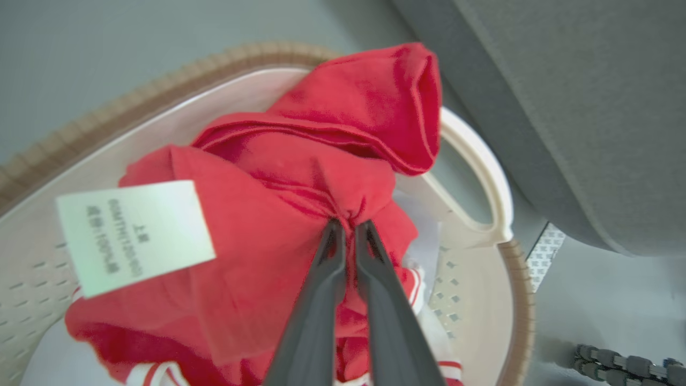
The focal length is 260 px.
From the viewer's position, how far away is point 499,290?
14.8 cm

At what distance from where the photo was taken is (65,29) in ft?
0.685

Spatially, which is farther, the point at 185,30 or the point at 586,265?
the point at 586,265

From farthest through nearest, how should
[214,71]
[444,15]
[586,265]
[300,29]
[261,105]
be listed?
1. [586,265]
2. [300,29]
3. [444,15]
4. [261,105]
5. [214,71]

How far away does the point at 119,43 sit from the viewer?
0.224 m

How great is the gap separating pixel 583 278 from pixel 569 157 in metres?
0.310

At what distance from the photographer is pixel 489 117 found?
272mm

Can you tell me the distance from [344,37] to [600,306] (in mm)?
578

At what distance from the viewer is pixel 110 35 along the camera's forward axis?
0.222 meters

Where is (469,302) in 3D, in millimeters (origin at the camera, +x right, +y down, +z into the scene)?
(81, 62, 164)

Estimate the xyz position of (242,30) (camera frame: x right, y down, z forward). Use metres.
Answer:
(-0.105, -0.185, 0.270)

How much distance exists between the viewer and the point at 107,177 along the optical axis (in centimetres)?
12.2

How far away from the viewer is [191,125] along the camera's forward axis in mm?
138

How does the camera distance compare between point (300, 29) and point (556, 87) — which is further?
point (300, 29)

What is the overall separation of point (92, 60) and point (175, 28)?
7.8 cm

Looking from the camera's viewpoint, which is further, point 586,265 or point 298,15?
point 586,265

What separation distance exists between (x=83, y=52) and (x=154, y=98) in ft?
0.635

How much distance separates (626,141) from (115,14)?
45.2cm

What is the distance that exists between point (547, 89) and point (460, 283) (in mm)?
180

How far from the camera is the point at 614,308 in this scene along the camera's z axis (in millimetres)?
427

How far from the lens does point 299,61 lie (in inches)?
5.12

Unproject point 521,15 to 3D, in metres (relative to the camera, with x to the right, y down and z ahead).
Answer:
(0.138, -0.146, 0.191)

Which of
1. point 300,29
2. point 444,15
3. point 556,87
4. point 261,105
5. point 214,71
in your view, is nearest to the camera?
point 214,71
